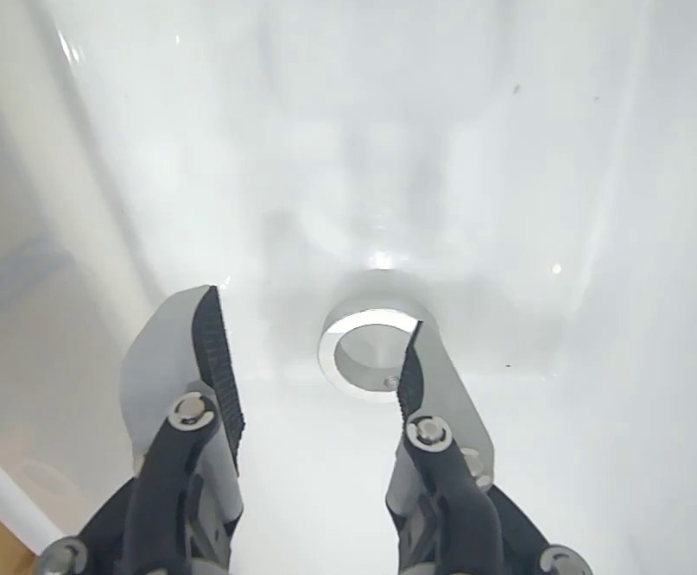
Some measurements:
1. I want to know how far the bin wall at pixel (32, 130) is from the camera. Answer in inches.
~5.7 in
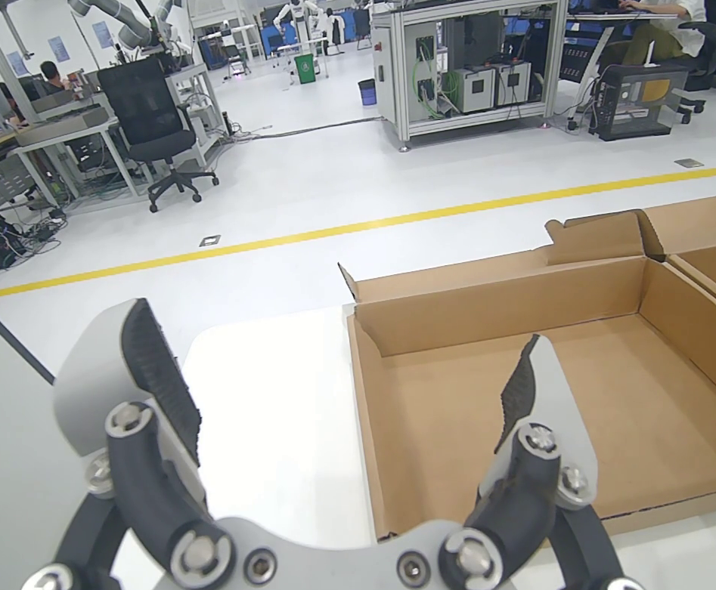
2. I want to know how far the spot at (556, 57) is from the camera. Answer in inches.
~108.5 in
